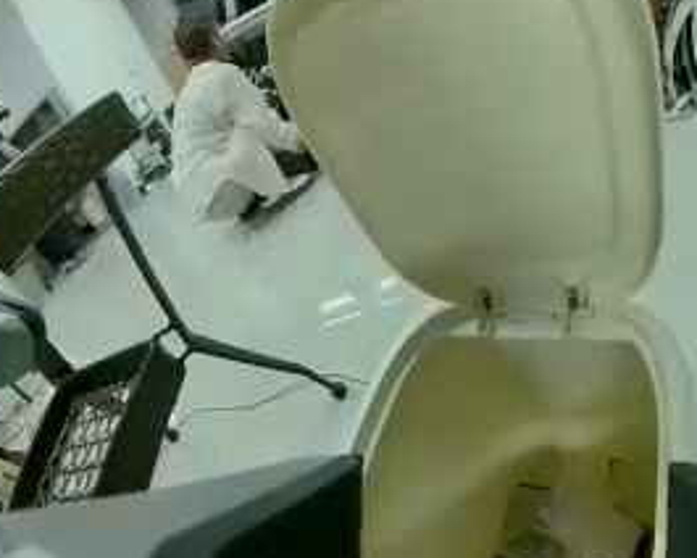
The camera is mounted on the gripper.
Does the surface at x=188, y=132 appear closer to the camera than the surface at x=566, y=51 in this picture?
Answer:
No.
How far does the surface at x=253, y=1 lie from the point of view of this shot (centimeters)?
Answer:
Estimated at 214.5 centimeters.
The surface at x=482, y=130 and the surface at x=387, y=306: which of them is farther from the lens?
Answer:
the surface at x=387, y=306
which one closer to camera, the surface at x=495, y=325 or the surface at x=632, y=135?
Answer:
Looks like the surface at x=632, y=135.
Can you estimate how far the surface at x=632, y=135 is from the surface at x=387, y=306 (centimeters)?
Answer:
Roughly 84.4 centimeters.
